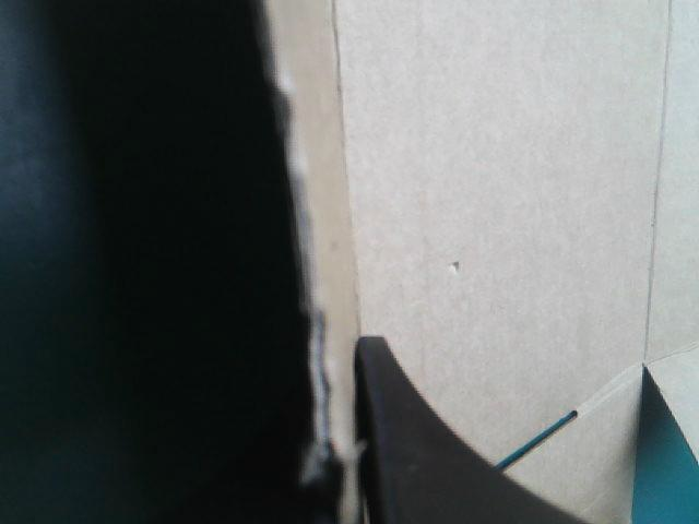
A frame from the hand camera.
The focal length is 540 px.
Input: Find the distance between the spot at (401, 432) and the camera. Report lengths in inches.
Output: 3.1 inches.
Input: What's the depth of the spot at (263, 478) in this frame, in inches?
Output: 2.7 inches.
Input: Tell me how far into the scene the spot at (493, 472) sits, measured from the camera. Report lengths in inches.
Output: 2.7 inches.
